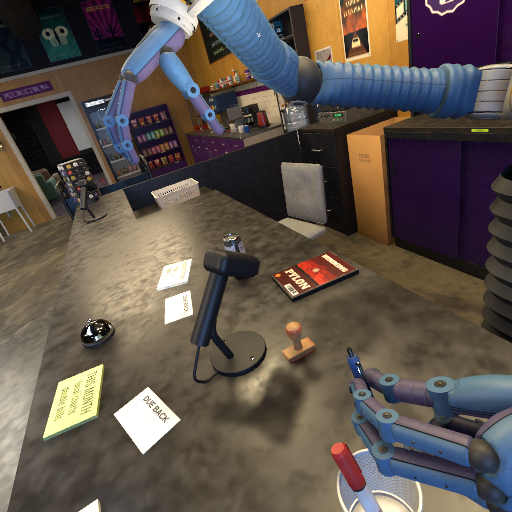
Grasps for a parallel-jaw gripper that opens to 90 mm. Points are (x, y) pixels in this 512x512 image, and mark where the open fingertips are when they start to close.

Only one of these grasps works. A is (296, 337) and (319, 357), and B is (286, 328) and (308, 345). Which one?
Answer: B

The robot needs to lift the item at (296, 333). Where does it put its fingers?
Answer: [[285, 341], [303, 331]]

